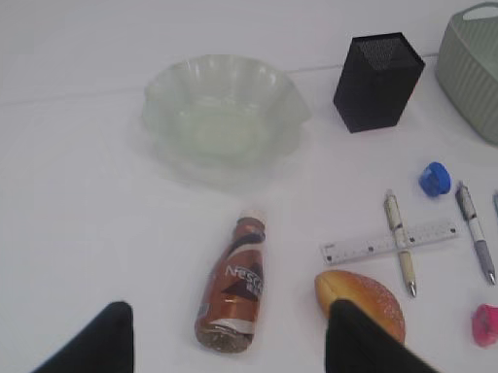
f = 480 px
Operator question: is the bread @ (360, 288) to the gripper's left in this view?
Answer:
Nope
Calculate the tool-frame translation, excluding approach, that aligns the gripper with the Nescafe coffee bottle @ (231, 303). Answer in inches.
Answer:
Right: 0.2in, down: 6.9in
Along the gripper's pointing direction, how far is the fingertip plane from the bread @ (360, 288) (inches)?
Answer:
12.3in
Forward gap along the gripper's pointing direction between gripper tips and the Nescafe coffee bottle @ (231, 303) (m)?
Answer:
0.292m
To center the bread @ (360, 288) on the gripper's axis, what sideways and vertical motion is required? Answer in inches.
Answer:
Right: 5.2in, down: 6.7in
